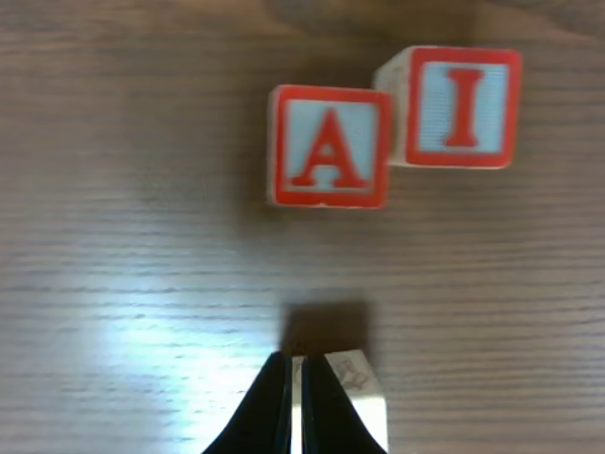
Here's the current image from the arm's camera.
At what distance from the camera does the plain white block at pixel (361,387) appear?
Answer: About 122 mm.
At what distance from the camera does pixel (183,357) appear?
Answer: About 141 mm.
At what distance from the camera does pixel (223,81) appear?
Answer: About 126 mm.
At what distance from the camera does pixel (582,27) appear?
Answer: About 134 mm.
At what distance from the camera does pixel (158,249) appear?
Answer: About 133 mm.
At what distance from the camera does pixel (74,276) appear?
Answer: About 132 mm.
Which lies at the greater depth: pixel (344,413) or pixel (330,357)?
Answer: Pixel (330,357).
